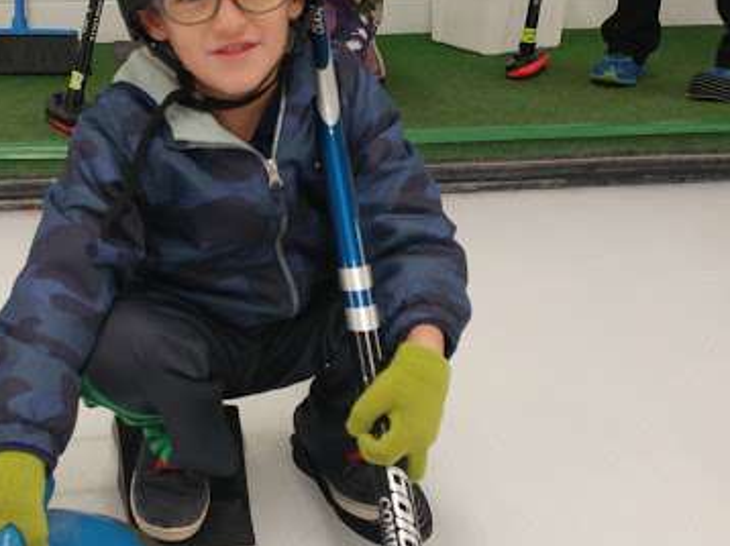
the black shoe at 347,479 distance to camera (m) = 1.6
